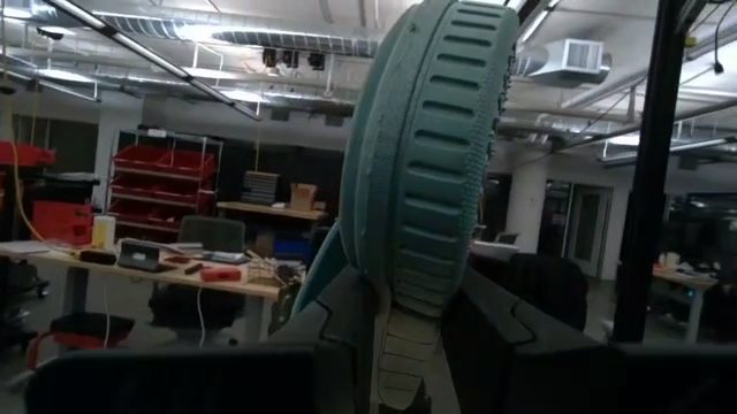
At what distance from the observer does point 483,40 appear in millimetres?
73

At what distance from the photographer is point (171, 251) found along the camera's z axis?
87.97 inches

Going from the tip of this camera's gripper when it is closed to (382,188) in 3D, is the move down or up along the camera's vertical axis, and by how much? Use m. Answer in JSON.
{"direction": "up", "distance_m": 0.024}

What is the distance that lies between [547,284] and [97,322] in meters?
2.855

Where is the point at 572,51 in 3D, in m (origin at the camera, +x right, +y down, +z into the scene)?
(1.967, -1.553, 3.598)

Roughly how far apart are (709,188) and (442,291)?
19.919 feet

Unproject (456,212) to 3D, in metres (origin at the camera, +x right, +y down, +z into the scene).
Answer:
(0.016, 0.000, 0.071)

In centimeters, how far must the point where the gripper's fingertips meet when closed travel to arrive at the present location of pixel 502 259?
245.6

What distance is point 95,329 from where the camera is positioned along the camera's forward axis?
235.8 centimetres

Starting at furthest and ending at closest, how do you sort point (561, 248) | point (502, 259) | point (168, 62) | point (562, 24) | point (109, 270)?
point (561, 248) > point (168, 62) > point (562, 24) > point (502, 259) > point (109, 270)

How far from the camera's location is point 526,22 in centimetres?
207.4

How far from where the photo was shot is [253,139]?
202.40 inches

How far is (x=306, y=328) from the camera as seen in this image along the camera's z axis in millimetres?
64

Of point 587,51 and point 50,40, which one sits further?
point 50,40

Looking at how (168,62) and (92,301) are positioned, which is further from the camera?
(168,62)

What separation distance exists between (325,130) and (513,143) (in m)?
2.619

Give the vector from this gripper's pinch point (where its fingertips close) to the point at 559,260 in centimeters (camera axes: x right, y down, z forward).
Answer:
(109.5, 27.5, 206.9)

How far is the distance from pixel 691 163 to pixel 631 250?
537.7cm

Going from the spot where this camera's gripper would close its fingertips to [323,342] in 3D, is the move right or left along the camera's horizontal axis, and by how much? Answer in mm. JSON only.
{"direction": "left", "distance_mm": 18}

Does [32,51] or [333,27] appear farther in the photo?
[32,51]

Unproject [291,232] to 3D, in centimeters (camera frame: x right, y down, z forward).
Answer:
(-104.9, 29.9, 496.3)

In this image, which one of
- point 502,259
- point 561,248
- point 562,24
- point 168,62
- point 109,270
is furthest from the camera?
point 561,248

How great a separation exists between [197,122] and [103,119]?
3.868ft

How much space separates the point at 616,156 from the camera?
5.052 metres

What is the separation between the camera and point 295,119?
5.210 meters

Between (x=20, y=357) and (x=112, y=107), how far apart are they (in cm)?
351.7

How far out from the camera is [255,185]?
509.7cm
